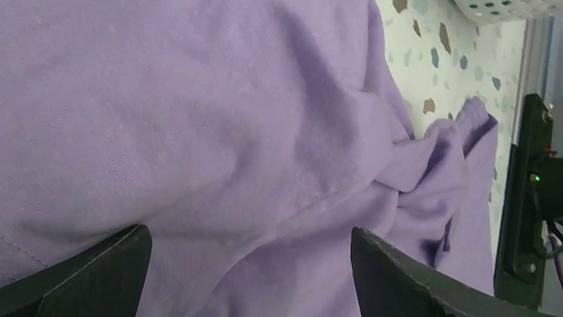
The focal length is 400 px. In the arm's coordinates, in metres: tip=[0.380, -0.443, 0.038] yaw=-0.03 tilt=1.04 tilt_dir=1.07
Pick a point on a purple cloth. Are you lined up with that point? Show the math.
Purple cloth: at (214, 104)
Spot straight below the gripper: (219, 228)
Error right in the image: about -0.004 m
Error up in the image: about 0.050 m
Image right, in the arm's axes = (cos(yaw), sin(yaw)) = (cos(-0.03), sin(-0.03)) = (1.000, -0.030)
Image up, in the arm's axes = (-sin(yaw), cos(yaw)) = (0.030, 1.000)
Move = error right * image right + error up * image up = -0.004 * (1.000, -0.030) + 0.050 * (0.030, 1.000) = (-0.003, 0.050) m
Target = tip + move = (0.380, -0.443) + (-0.003, 0.050) = (0.377, -0.393) m
Distance to move = sqrt((-0.003)^2 + 0.050^2) = 0.050 m
Lined up (within 0.02 m)? 0.050 >= 0.02, so no
